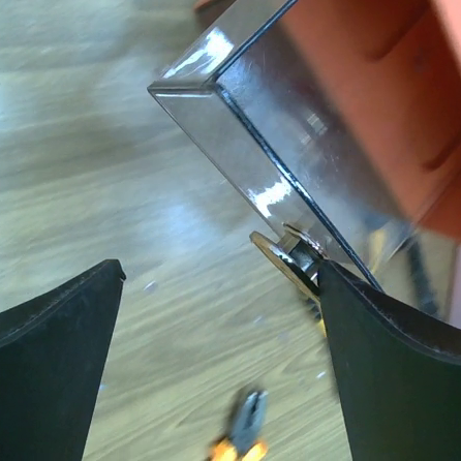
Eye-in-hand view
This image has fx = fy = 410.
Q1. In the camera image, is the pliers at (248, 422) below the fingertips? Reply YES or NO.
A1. YES

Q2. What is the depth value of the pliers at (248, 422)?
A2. 0.311m

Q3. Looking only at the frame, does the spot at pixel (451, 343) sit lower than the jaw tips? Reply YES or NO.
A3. YES

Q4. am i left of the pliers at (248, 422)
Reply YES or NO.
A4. YES

